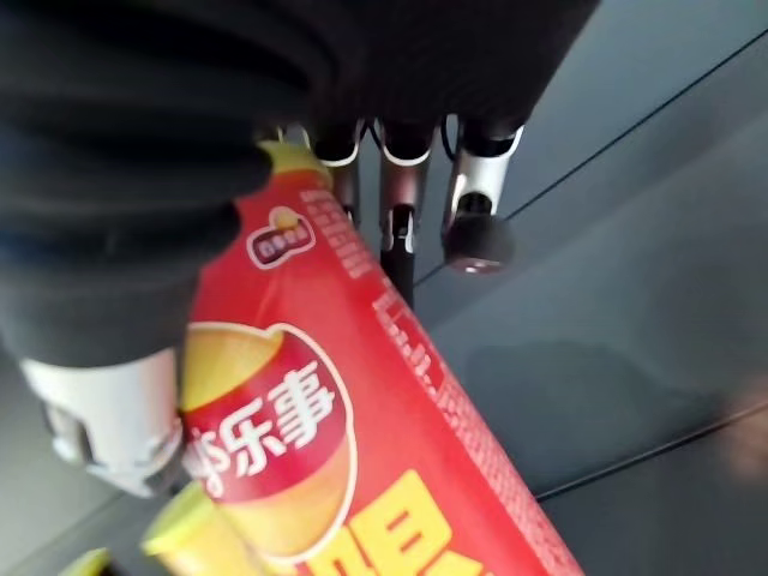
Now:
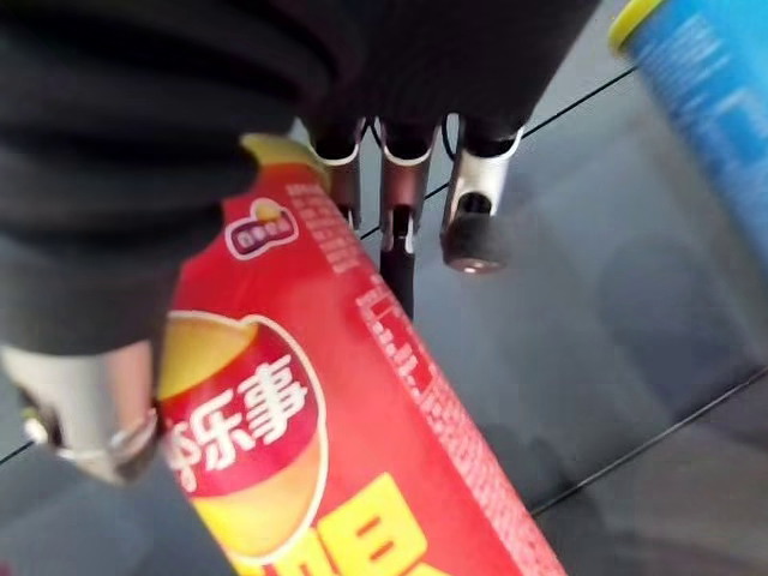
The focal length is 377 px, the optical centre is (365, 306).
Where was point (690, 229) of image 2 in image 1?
out of view
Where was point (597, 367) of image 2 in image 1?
[723, 327]
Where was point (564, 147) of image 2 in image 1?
[706, 115]
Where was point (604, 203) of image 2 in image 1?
[745, 172]
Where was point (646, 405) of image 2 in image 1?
[766, 356]
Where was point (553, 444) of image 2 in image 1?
[675, 389]
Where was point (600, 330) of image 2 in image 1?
[730, 295]
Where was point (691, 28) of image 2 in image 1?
out of view
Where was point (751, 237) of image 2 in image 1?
out of view
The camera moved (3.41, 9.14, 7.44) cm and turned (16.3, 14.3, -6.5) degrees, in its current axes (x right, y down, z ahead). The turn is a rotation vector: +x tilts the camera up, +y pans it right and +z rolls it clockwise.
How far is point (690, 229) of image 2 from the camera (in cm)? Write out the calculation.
Match in image 1: out of view, so can't triangulate
Estimated depth: about 25.8 cm
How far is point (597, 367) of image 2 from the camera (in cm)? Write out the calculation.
Match in image 1: (723, 327)
Lens distortion: small
With the camera's turn undone = (723, 327) rotated by (-16.3, -14.3, 6.5) degrees = (582, 458)
Disparity in y = 458 - 367 = 91 px
Pixels from centre = 458 - 306 = 152 px
Depth = (focal length * move down - pixels from centre * move ahead) / disparity = (377 * 9.14 - 152 * 7.44) / 91 = (3445.78 - 1130.88) / 91 = 2314.9 / 91 = 25.4 cm
